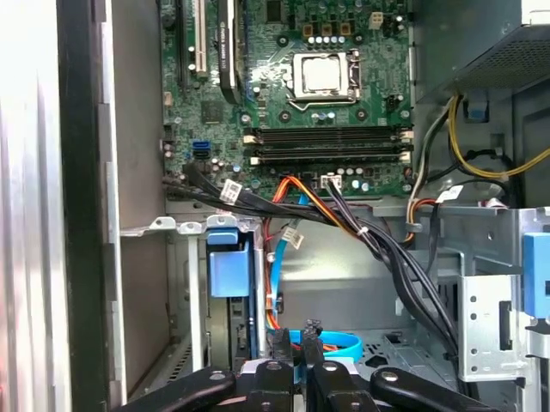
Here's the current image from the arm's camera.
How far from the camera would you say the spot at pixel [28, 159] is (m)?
About 0.352m
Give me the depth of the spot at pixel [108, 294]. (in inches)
About 7.3in
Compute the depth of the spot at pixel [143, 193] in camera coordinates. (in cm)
About 27.6cm
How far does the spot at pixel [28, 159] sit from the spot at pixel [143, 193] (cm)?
About 17.3cm
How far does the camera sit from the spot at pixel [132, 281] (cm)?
About 25.9cm
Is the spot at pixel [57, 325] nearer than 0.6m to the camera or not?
Yes
